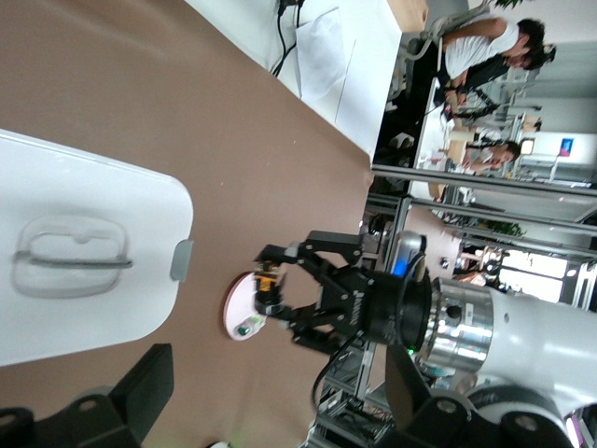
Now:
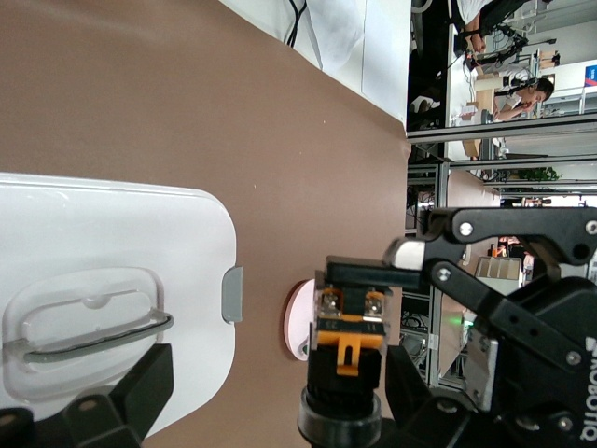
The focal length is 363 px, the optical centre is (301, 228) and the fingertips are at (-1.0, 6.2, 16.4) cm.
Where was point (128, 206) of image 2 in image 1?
[115, 178]
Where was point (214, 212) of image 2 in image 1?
[179, 195]
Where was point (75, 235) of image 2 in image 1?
[75, 190]
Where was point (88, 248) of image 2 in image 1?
[83, 201]
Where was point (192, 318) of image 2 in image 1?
[146, 268]
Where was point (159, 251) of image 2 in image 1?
[132, 215]
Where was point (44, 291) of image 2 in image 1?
[48, 223]
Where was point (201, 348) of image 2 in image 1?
[148, 291]
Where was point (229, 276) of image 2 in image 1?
[181, 245]
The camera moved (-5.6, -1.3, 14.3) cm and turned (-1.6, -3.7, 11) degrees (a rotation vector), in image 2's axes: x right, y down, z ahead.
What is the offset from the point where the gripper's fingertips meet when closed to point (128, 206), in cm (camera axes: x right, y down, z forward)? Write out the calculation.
Same point in image 1: (115, 178)
Lens distortion: small
Corrected for the turn = (115, 178) rotated by (1.6, 3.7, -11) degrees = (136, 203)
Parallax in x = 136 - 128 = 8 px, too small to triangulate
Depth: about 31.3 cm
Right of the camera: about -15.1 cm
Down from the camera: about -1.9 cm
From the fingertips = (right, down, depth) - fingertips = (-15.1, -1.9, 31.3) - (-1.0, 6.2, 16.4) = (-14.1, -8.1, 14.9) cm
Between the fingers? no
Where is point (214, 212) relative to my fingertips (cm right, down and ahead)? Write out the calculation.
Same point in image 1: (179, 195)
Lens distortion: small, but the point shifts too little to triangulate reliably
Depth: about 39.3 cm
Right of the camera = (x - centre x) * depth / focal length = (214 - 301) * 39.3 / 363 = -9.4 cm
Down from the camera = (y - centre y) * depth / focal length = (212 - 228) * 39.3 / 363 = -1.7 cm
From the fingertips = (right, down, depth) - fingertips = (-9.4, -1.7, 39.3) - (-1.0, 6.2, 16.4) = (-8.4, -7.9, 22.9) cm
Between the fingers? no
